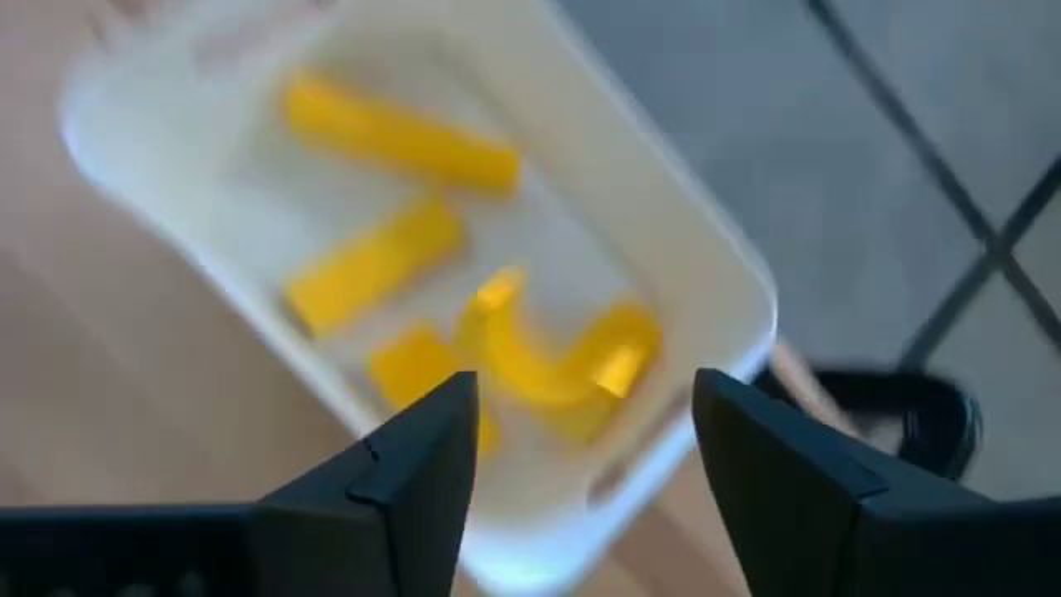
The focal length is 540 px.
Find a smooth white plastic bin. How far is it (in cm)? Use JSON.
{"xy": [614, 226], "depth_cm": 24.7}
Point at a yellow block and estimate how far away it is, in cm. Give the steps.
Position in the image: (343, 121)
Edges: (284, 98), (517, 181)
Apparent size = √((517 − 284)² + (181 − 98)²) = 247 px
Real size ≈ 9.7 cm
Distance from the camera = focal length × real size / apparent size = 540 × 9.7 / 247 = 21.2 cm
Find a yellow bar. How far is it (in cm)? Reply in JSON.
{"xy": [415, 364], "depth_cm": 22.5}
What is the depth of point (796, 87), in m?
1.44
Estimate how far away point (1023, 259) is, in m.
1.63
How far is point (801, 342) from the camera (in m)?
1.36
